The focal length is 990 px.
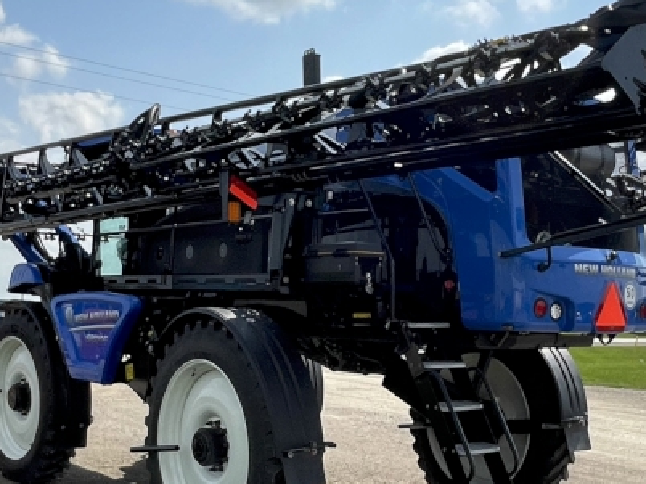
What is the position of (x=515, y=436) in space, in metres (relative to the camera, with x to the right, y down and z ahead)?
(1.40, 1.42, 7.12)

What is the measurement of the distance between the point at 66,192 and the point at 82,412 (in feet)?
5.95

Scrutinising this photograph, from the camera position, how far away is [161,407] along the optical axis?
6361mm

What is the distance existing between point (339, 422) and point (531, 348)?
6968mm

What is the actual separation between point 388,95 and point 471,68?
58 centimetres

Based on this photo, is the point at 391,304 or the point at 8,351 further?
the point at 8,351

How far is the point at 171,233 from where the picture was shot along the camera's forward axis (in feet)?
24.6

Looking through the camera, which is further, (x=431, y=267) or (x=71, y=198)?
(x=71, y=198)

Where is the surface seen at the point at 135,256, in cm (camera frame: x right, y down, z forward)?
(-148, 12, 794)

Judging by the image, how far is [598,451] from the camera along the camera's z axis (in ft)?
35.0

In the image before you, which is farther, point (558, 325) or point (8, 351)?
point (8, 351)

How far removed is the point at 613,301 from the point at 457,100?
6.44 ft

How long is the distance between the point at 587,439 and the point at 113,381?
3490mm

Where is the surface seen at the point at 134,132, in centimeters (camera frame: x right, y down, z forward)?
(-134, -77, 725)

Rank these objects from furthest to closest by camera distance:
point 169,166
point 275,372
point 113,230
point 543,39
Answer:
point 113,230 > point 169,166 > point 275,372 > point 543,39

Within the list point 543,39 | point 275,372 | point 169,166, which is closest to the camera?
point 543,39

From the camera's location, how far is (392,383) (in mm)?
5882

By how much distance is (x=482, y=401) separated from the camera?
5.64m

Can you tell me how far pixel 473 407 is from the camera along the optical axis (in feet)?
17.4

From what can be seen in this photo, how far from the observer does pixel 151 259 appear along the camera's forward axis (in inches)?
305

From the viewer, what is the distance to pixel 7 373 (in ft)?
29.4

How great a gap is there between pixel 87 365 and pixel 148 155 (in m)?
1.74

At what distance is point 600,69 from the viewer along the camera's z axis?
4.31 meters
